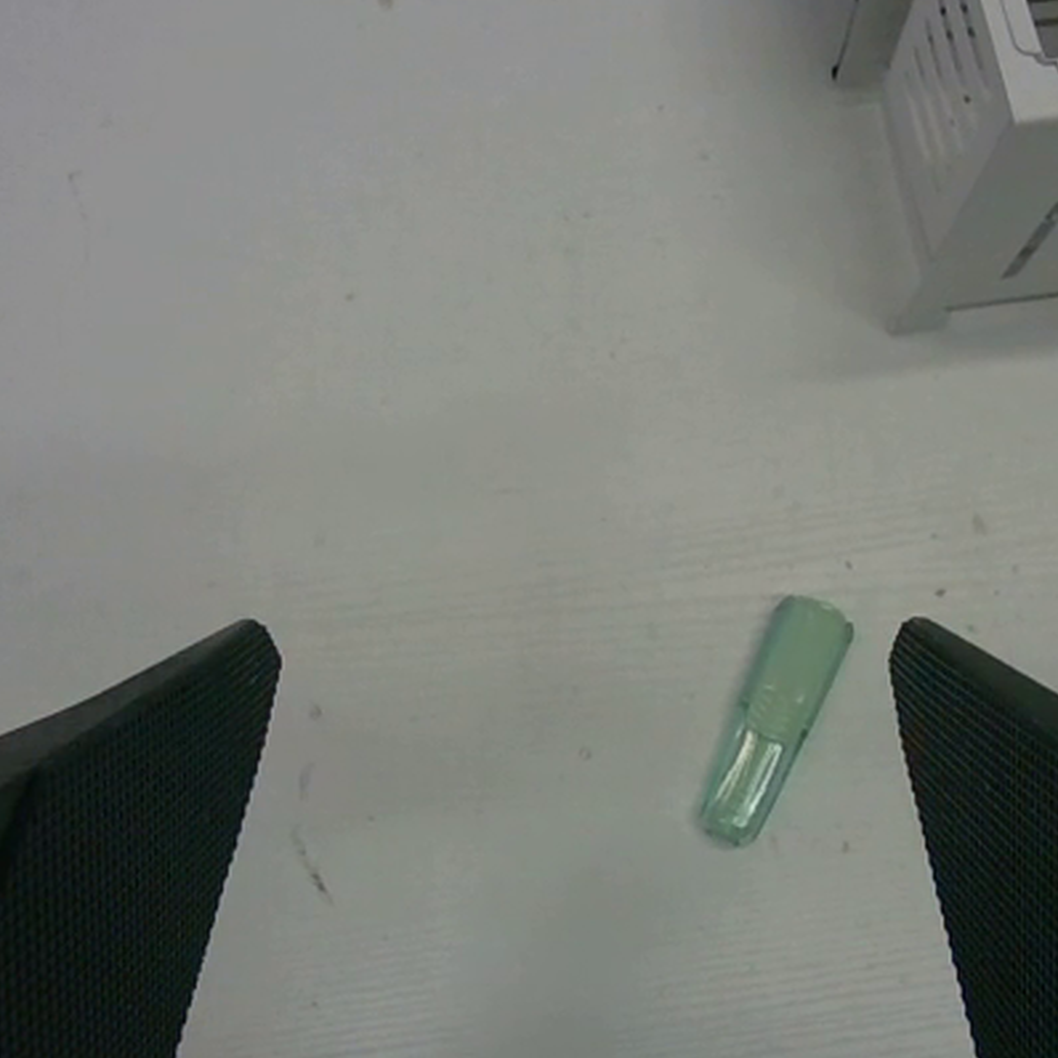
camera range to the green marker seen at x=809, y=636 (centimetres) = 34.7
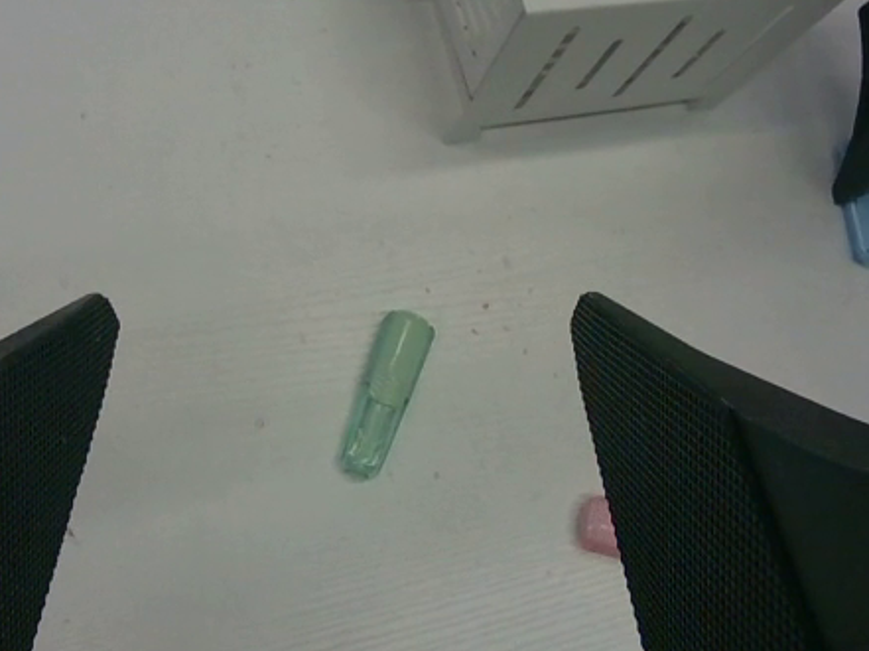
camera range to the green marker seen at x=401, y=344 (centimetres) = 39.1
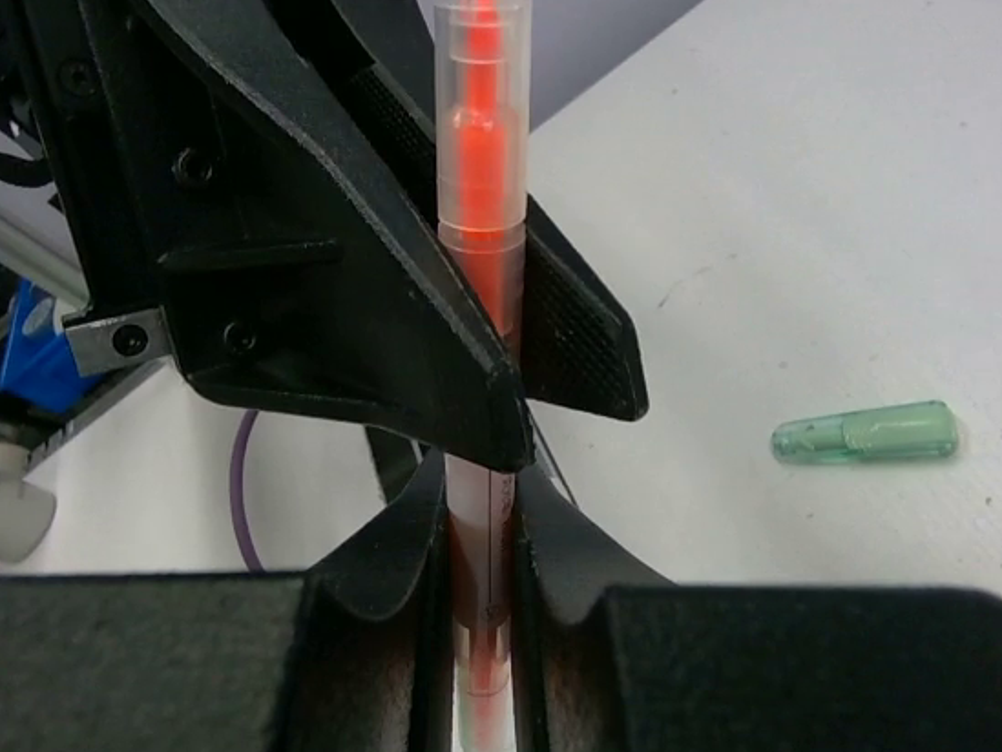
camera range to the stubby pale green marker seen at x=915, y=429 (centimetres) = 34.6
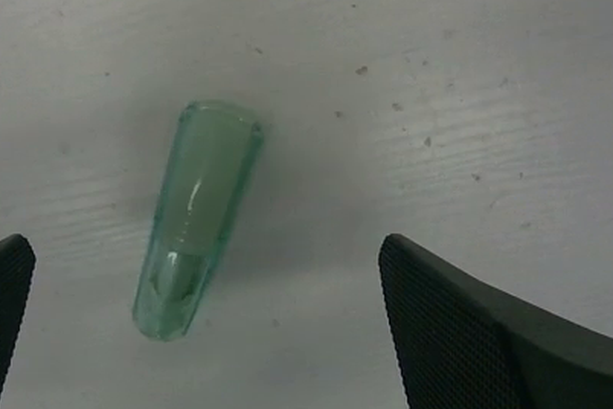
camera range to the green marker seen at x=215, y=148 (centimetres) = 18.1
